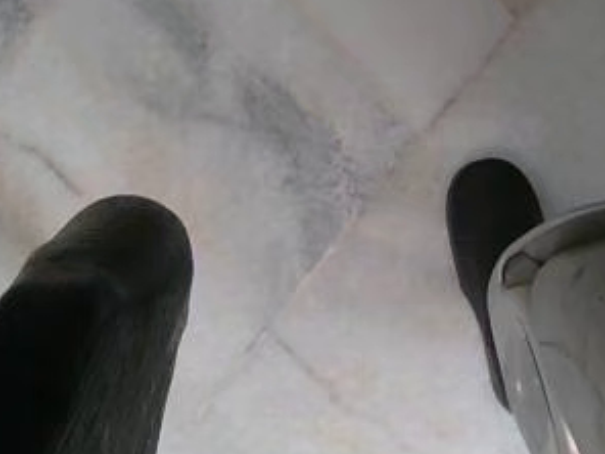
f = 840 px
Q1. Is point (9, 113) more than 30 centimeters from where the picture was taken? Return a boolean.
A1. True

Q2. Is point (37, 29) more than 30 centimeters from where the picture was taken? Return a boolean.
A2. True

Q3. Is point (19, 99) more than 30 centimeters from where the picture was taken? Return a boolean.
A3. True

